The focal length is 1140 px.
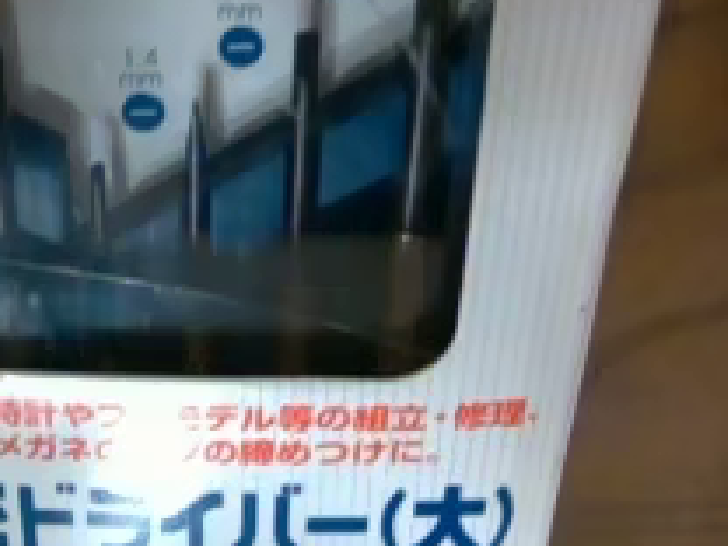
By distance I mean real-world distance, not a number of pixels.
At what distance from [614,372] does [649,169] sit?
1.03 inches

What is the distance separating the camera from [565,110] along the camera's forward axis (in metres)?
0.095

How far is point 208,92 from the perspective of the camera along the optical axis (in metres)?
0.106

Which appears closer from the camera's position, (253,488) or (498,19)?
(498,19)

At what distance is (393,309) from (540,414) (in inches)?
0.66

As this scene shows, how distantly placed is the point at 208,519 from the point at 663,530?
0.066m

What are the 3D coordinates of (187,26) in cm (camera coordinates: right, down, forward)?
(-1.6, -2.3, 10.3)

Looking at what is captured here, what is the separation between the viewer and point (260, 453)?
109 mm

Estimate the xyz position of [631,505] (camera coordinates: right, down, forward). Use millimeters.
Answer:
(32, 28, 150)

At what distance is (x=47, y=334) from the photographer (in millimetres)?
102

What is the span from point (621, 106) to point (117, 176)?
0.045 metres

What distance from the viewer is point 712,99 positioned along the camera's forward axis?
122 mm

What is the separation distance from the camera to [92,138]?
0.106 metres

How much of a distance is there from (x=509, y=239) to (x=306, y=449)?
0.091 feet

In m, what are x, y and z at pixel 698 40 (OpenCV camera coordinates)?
(0.033, -0.023, 0.118)

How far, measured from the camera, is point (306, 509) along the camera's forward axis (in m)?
0.113

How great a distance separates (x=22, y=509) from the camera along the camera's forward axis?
0.360 feet

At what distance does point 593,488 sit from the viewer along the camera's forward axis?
148 millimetres

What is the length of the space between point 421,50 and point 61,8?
33 mm
